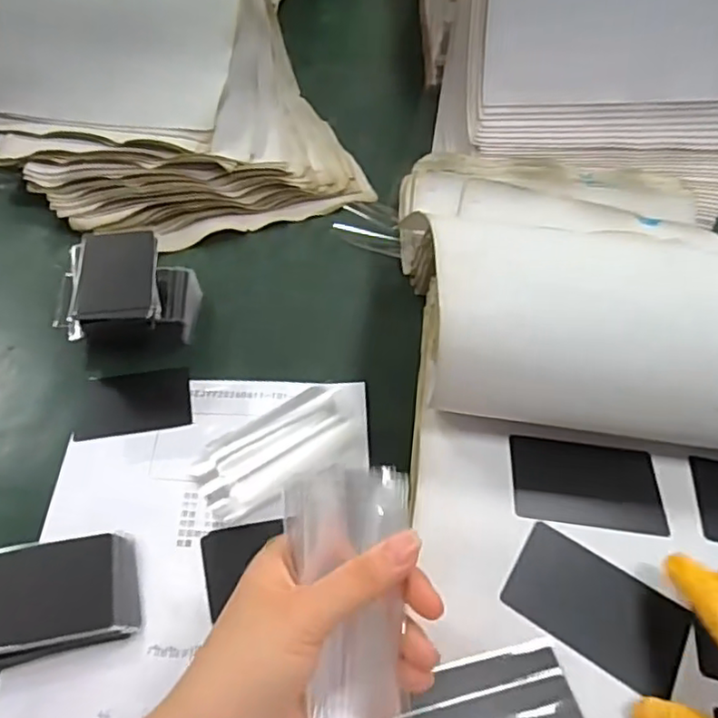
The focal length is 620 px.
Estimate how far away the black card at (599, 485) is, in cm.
37.4
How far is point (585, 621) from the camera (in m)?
0.326
